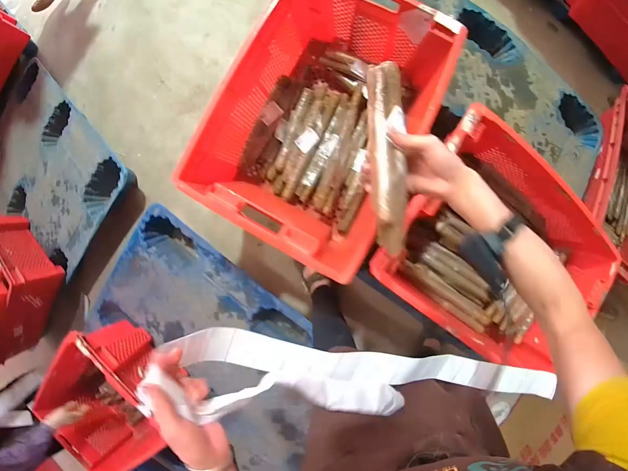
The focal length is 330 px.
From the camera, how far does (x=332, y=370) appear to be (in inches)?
19.26

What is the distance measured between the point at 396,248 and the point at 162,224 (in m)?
0.881

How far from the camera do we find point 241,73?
0.641 metres

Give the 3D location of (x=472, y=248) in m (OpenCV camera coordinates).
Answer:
(0.196, 0.019, 0.367)

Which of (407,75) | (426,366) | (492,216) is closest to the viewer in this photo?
(492,216)

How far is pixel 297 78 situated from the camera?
2.789 feet

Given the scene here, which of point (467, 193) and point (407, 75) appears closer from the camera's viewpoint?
point (467, 193)

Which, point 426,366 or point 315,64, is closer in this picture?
point 426,366

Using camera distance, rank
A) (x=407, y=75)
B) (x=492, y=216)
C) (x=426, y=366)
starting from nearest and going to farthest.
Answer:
(x=492, y=216)
(x=426, y=366)
(x=407, y=75)

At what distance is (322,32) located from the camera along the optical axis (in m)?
0.837

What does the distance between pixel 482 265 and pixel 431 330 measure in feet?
2.498

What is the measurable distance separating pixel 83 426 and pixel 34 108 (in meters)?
1.449

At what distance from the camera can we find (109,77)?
109.3 cm

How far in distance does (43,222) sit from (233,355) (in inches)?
47.42

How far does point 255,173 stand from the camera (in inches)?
36.61

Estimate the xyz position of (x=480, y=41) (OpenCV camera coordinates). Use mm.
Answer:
(588, -627, 852)

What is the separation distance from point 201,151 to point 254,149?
8.16 inches

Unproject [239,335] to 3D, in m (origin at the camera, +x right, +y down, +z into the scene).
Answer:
(-0.102, 0.143, 0.437)

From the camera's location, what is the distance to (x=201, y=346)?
0.406 meters

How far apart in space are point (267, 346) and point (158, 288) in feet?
2.389

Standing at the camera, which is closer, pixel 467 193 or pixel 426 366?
pixel 467 193

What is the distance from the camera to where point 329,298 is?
0.945 m

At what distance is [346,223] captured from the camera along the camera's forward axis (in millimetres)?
909
